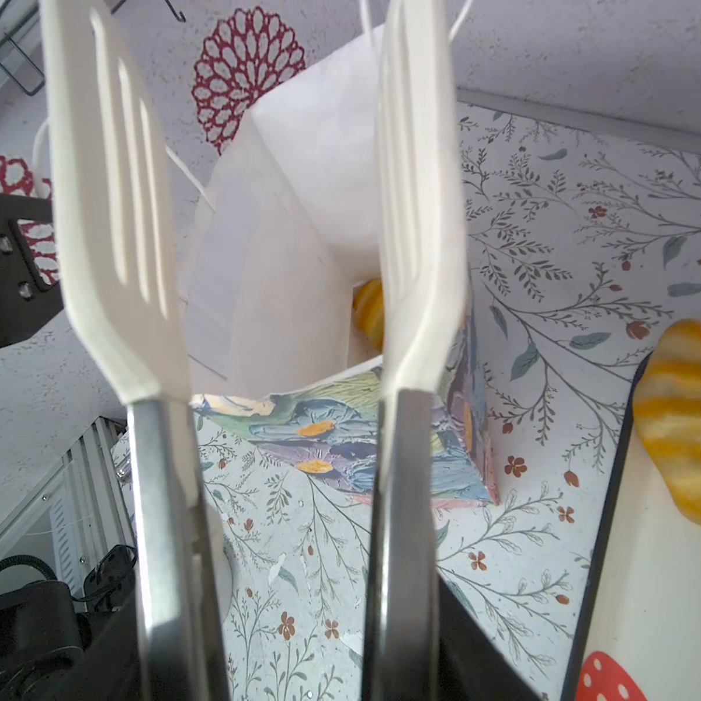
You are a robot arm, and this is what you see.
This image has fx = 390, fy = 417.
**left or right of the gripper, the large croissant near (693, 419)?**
right

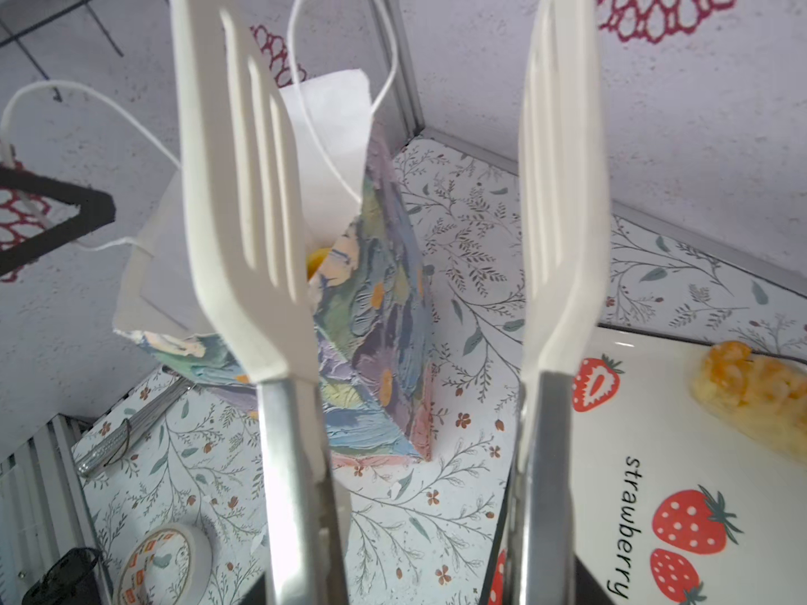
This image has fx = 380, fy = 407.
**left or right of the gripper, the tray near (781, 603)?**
right

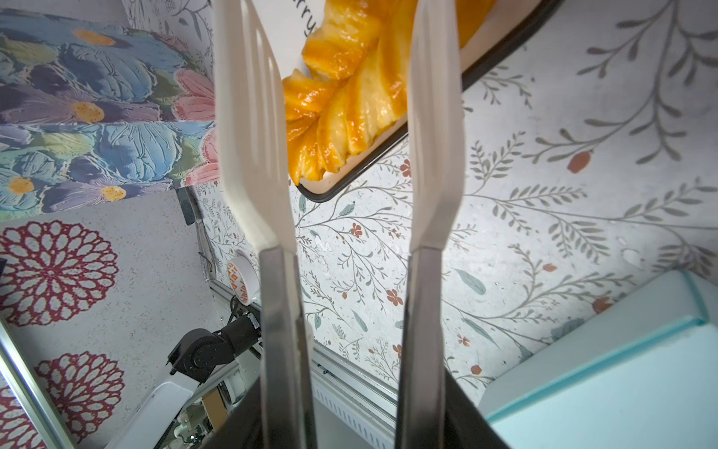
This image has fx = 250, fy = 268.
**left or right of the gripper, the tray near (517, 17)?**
right

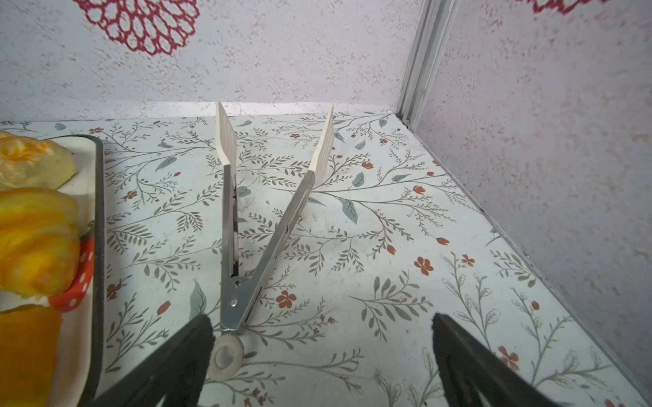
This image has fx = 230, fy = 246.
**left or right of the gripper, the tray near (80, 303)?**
left

